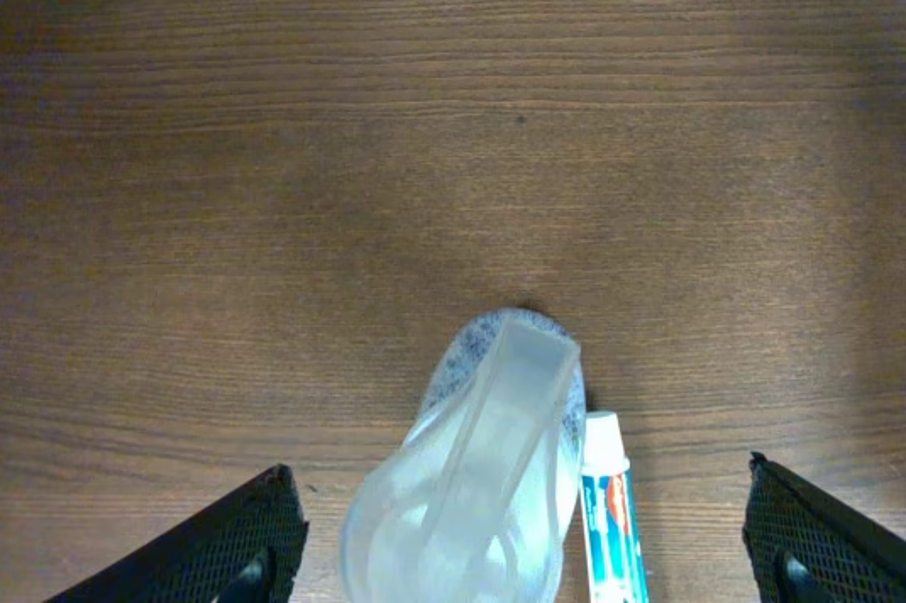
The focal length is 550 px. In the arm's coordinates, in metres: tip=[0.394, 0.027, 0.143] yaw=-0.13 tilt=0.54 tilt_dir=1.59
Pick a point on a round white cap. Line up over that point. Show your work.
Round white cap: at (603, 448)
Going straight down, the gripper lands at: (522, 493)
Offset right in the picture ~ 0.020 m
Offset up in the picture ~ -0.017 m (measured parallel to the ground, though from here the point appears above the landing spot)
Picture right, in the arm's axes = (cos(yaw), sin(yaw)) = (cos(-0.13), sin(-0.13)) = (0.992, -0.130)
Picture up, in the arm's axes = (-sin(yaw), cos(yaw)) = (0.130, 0.992)
Move = offset right * picture right + offset up * picture up = 0.020 * (0.992, -0.130) + (-0.017) * (0.130, 0.992) = (0.018, -0.019) m
Target = tip + move = (0.394, 0.027) + (0.018, -0.019) = (0.412, 0.008) m
Length of the move = sqrt(0.018**2 + (-0.019)**2) = 0.026 m
Already lined up (within 0.02 m)? 0.026 >= 0.02, so no
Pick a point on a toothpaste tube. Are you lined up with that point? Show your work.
Toothpaste tube: at (607, 503)
Going straight down, the gripper lands at: (522, 493)
Offset right in the picture ~ 0.021 m
Offset up in the picture ~ -0.039 m
Picture right, in the arm's axes = (cos(yaw), sin(yaw)) = (cos(-0.13), sin(-0.13)) = (0.992, -0.130)
Picture up, in the arm's axes = (-sin(yaw), cos(yaw)) = (0.130, 0.992)
Move = offset right * picture right + offset up * picture up = 0.021 * (0.992, -0.130) + (-0.039) * (0.130, 0.992) = (0.016, -0.041) m
Target = tip + move = (0.394, 0.027) + (0.016, -0.041) = (0.410, -0.014) m
Length of the move = sqrt(0.016**2 + (-0.041)**2) = 0.044 m
Lined up (within 0.02 m)? 0.044 >= 0.02, so no
